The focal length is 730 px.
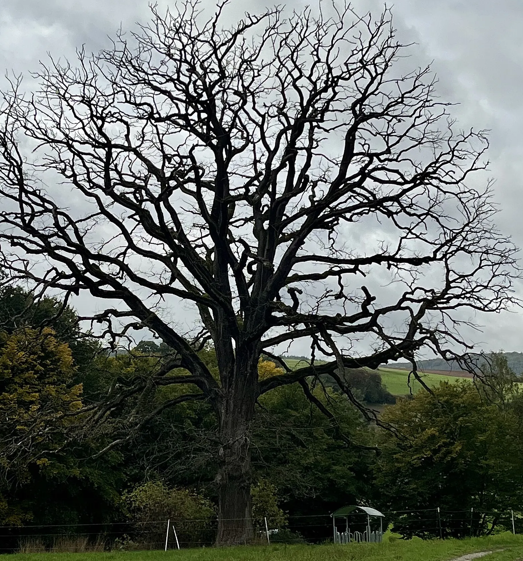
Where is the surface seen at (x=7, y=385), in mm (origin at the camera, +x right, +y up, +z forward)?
(-11375, -4680, 32308)

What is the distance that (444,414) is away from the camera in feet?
132

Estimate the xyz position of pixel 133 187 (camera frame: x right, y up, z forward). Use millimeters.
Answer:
(-3562, 2596, 20041)

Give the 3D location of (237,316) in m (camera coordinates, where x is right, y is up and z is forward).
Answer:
(-0.76, -1.13, 22.86)

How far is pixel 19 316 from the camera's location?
61.5ft

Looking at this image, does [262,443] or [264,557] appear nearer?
[264,557]

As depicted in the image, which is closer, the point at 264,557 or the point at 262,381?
the point at 264,557

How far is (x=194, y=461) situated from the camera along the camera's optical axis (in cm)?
1969

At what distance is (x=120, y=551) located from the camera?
21.2m

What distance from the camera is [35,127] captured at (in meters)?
20.2

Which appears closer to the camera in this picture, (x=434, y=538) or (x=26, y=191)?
(x=26, y=191)

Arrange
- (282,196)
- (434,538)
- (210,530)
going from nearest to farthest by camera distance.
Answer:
1. (282,196)
2. (210,530)
3. (434,538)

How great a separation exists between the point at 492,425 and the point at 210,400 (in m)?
22.5

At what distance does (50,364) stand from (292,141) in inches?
715

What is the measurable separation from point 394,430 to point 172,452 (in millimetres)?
6357

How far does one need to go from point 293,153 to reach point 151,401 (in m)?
9.34

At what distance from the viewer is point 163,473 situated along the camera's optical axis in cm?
2037

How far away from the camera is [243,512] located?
20.6 meters

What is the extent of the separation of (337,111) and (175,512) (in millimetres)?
14750

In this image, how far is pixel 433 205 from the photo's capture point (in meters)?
21.7

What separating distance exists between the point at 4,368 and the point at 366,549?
1881 centimetres

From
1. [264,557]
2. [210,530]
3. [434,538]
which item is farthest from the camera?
[434,538]

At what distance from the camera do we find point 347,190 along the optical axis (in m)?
21.3
